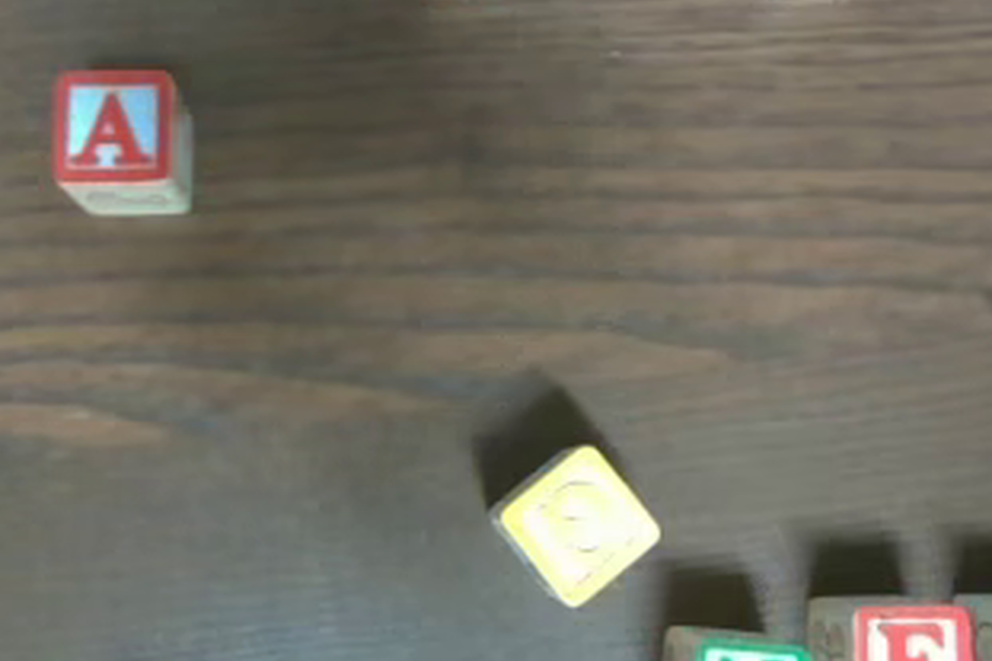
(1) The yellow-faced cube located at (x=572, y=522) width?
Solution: It's about 3.1 cm across.
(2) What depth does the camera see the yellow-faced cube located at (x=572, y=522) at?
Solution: That's 26.0 cm.
